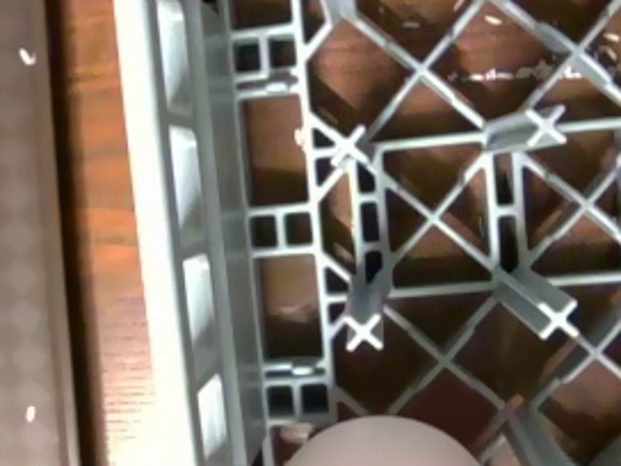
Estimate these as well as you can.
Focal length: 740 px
Find the distance between the surface at (183, 167) and the camera. A rough figure will do. Approximately 0.23m
Depth of the surface at (382, 5) from the viewer? A rough figure will do. Approximately 0.29m
What's the 3D distance the surface at (117, 71) to the surface at (265, 206)? A rough figure will do. Approximately 0.08m
What's the range from the camera to the surface at (117, 71)? A rough figure will do. Approximately 0.30m
which one closer to camera, the surface at (138, 138) or the surface at (265, 206)? The surface at (138, 138)
what is distance of the surface at (67, 394) to the camera
A rough figure will do. Approximately 0.31m
